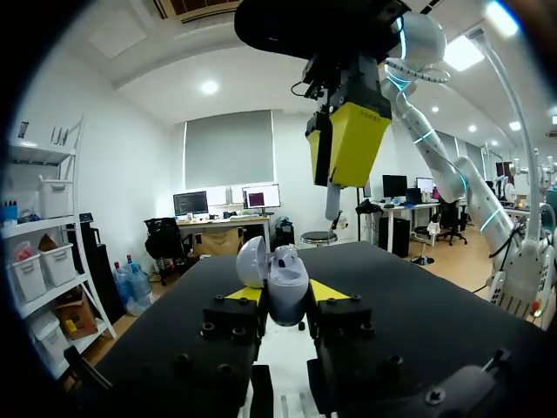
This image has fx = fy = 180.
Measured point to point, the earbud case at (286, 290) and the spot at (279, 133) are 3.05 m apart.
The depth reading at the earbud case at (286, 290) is 0.10 m.
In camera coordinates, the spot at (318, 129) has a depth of 0.11 m.
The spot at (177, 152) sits 2.71 m from the camera.
